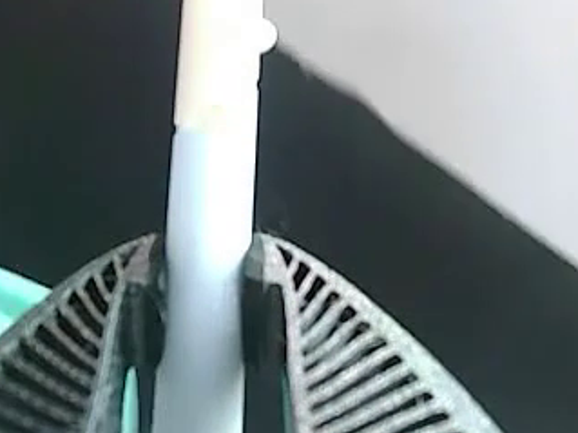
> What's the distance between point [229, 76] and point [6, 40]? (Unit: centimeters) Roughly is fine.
50 cm.
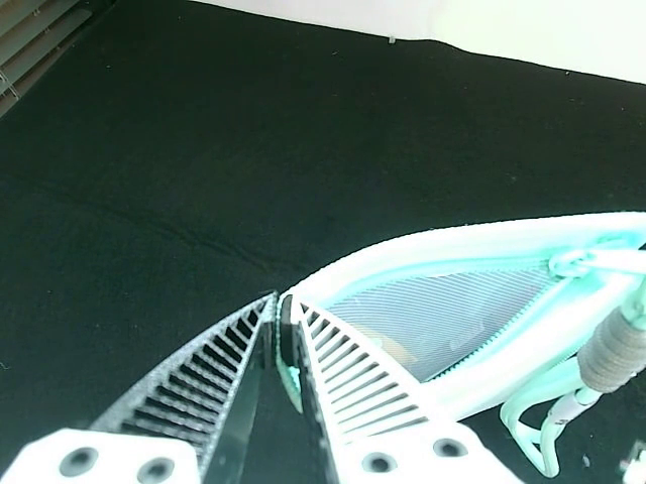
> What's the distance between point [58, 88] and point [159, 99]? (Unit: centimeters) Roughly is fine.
11 cm.
